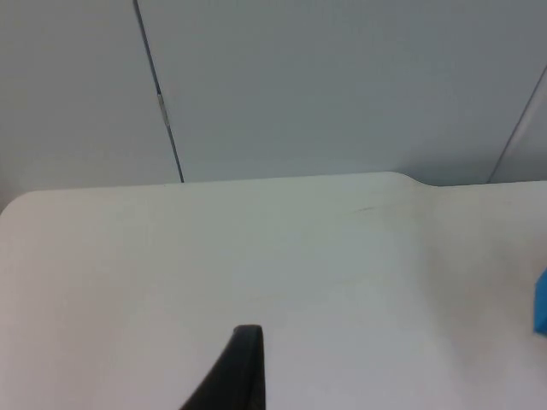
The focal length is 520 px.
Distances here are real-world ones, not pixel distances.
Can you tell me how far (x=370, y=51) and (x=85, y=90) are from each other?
0.277 m

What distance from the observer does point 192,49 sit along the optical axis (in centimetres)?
48.0

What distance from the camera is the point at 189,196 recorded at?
64.2 cm

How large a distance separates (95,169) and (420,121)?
37.8cm

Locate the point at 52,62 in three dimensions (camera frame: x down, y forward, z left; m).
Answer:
(-0.138, 0.482, 0.204)

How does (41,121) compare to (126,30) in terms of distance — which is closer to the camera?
(126,30)

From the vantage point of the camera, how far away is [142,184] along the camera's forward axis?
2.129 feet

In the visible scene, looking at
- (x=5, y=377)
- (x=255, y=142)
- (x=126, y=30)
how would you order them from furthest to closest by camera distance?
(x=255, y=142)
(x=5, y=377)
(x=126, y=30)

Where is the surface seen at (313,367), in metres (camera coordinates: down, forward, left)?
(0.149, 0.512, -0.036)

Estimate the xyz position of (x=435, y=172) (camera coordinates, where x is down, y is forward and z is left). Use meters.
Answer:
(-0.053, 0.667, -0.201)

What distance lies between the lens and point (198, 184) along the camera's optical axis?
2.143 ft

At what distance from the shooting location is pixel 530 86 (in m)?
0.551

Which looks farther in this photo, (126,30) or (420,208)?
(420,208)

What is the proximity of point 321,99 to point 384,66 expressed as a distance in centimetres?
7.1

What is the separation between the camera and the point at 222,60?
1.618 ft

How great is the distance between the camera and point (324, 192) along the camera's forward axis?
64.7cm

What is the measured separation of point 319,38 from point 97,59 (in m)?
0.204

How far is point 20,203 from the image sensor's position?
634mm

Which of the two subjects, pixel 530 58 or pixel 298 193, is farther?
pixel 298 193

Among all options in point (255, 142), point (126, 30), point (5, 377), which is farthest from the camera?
point (255, 142)

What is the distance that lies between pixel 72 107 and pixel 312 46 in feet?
0.811

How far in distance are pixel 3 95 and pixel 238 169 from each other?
0.257 meters

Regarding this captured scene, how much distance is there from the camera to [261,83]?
1.709ft
